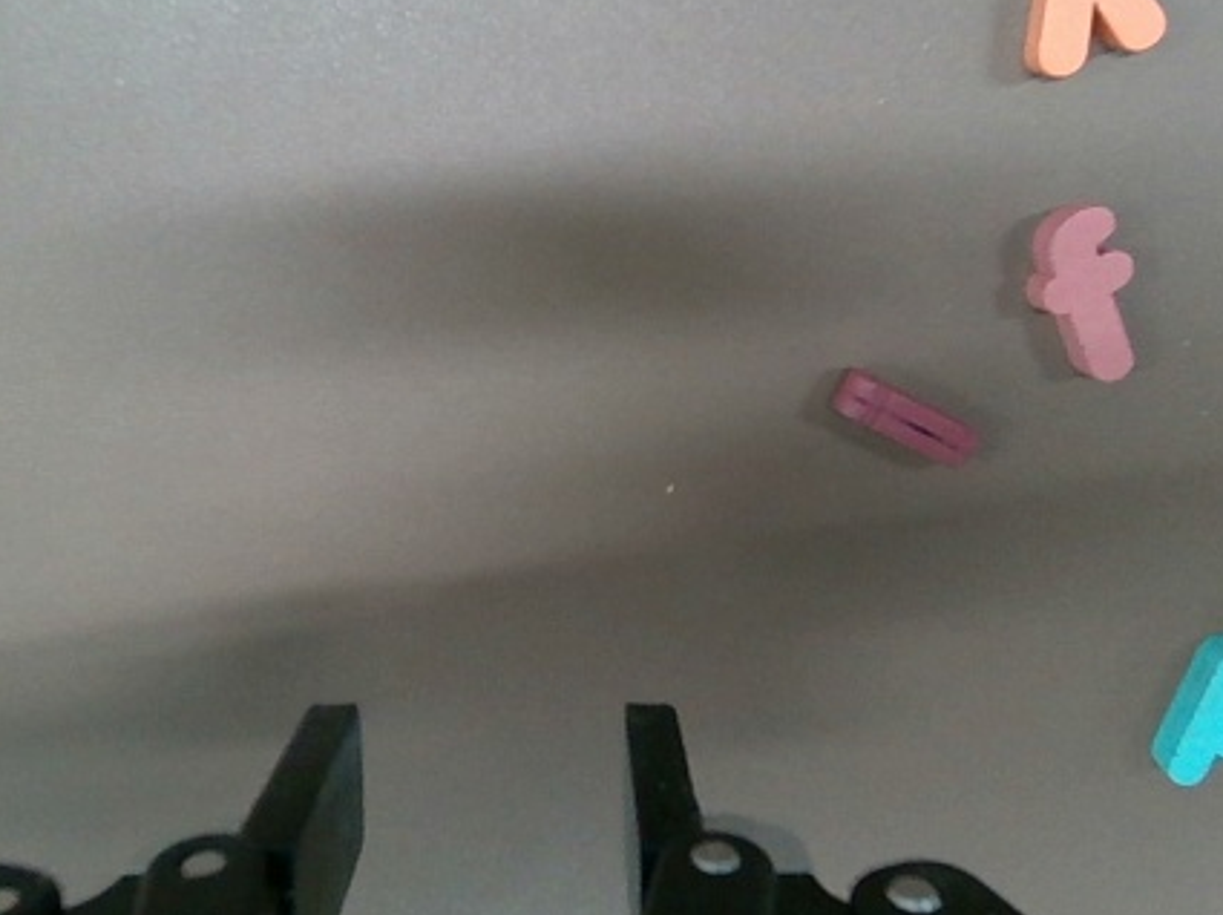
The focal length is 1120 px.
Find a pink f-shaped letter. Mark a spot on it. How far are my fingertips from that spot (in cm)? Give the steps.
Where the fingertips would meet: pixel (488, 768), depth: about 16.4 cm
Pink f-shaped letter: pixel (1077, 277), depth: about 20.0 cm
Ahead = object depth - fingertip depth = 20.0 - 16.4 = 3.6 cm
Right of the fingertips: about 10.4 cm
Down from the fingertips: about -7.5 cm
Distance = sqrt(ahead^2 + right^2 + down^2) = sqrt(3.6^2 + 10.4^2 + (-7.5)^2) = 13.3 cm
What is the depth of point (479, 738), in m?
0.225
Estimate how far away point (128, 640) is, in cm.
21.6
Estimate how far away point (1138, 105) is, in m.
0.201
